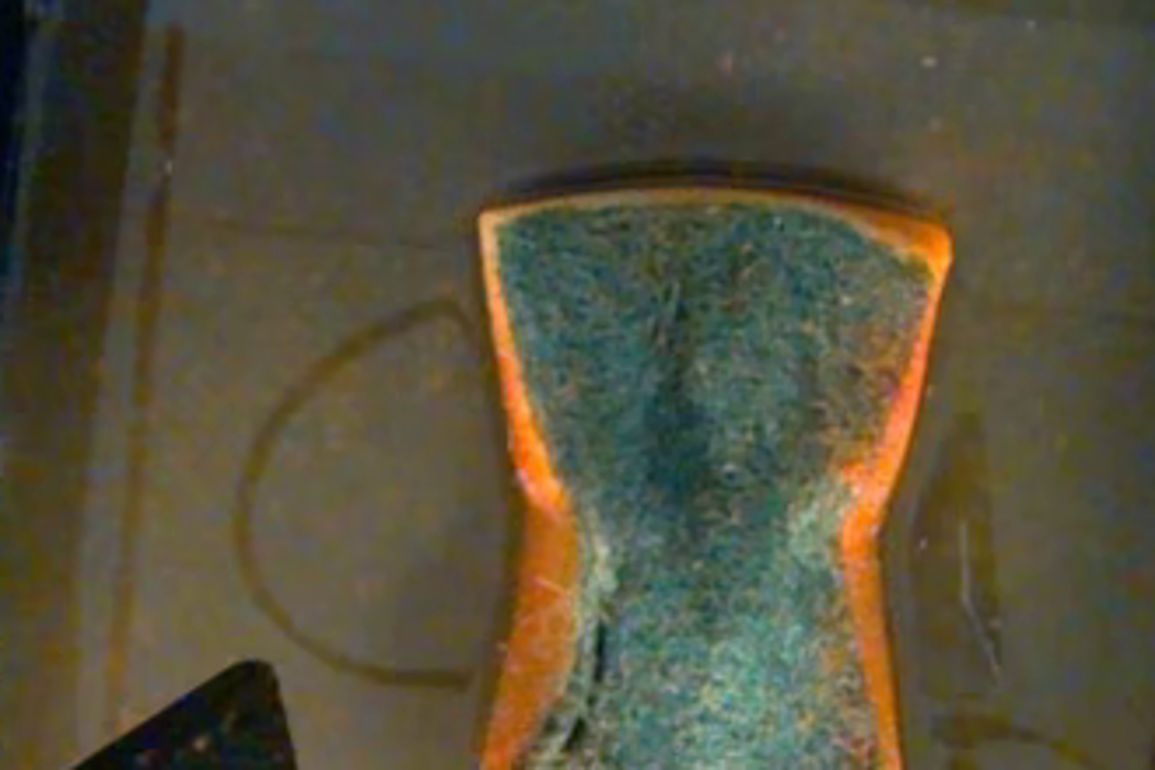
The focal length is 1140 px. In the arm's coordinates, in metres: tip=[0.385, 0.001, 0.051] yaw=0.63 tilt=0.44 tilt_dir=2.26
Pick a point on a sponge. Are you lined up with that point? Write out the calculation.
Sponge: at (715, 558)
Spot straight below the gripper: (732, 620)
Offset right in the picture ≈ -0.002 m
Offset up in the picture ≈ 0.007 m
Picture right, in the arm's axes = (cos(yaw), sin(yaw)) = (cos(0.63), sin(0.63)) = (0.808, 0.589)
Picture up, in the arm's axes = (-sin(yaw), cos(yaw)) = (-0.589, 0.808)
Move = offset right · picture right + offset up · picture up = -0.002 · (0.808, 0.589) + 0.007 · (-0.589, 0.808) = (-0.006, 0.004) m
New position = tip + move = (0.385, 0.001) + (-0.006, 0.004) = (0.379, 0.005) m
Length of the move = √((-0.006)² + 0.004²) = 0.007 m
Lined up (within 0.02 m)? 0.007 < 0.02, so yes
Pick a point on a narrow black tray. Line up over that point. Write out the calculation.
Narrow black tray: at (313, 103)
Spot straight below the gripper: (732, 620)
Offset right in the picture ≈ -0.057 m
Offset up in the picture ≈ 0.060 m
Picture right, in the arm's axes = (cos(yaw), sin(yaw)) = (cos(0.63), sin(0.63)) = (0.808, 0.589)
Picture up, in the arm's axes = (-sin(yaw), cos(yaw)) = (-0.589, 0.808)
Move = offset right · picture right + offset up · picture up = -0.057 · (0.808, 0.589) + 0.060 · (-0.589, 0.808) = (-0.081, 0.015) m
New position = tip + move = (0.385, 0.001) + (-0.081, 0.015) = (0.304, 0.016) m
Length of the move = √((-0.081)² + 0.015²) = 0.082 m
Lined up already (within 0.02 m)? 0.082 ≥ 0.02, so no
